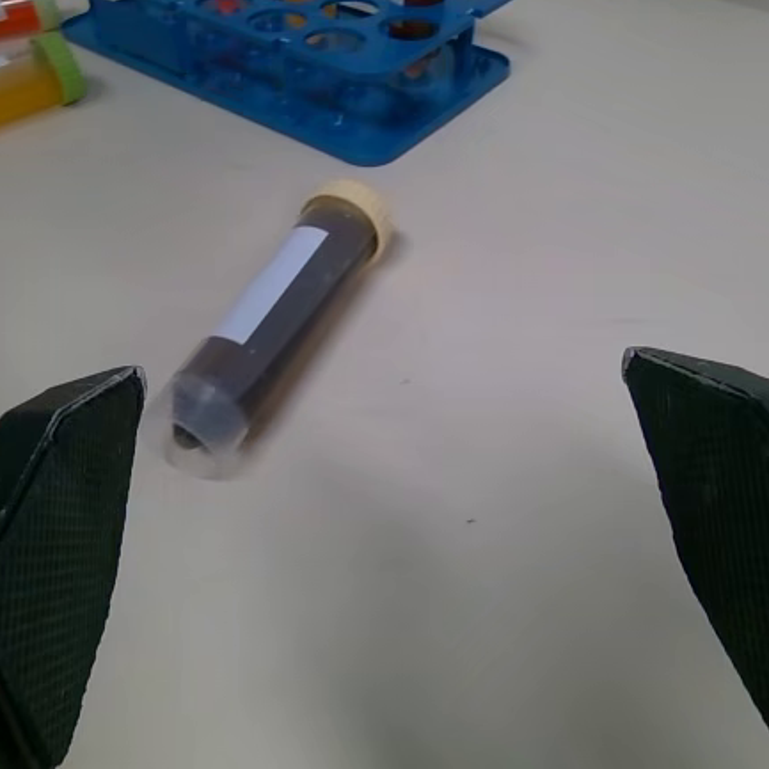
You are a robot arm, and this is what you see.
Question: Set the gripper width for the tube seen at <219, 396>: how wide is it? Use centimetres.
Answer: 2.5 centimetres

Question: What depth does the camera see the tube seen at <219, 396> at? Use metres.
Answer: 0.191 metres

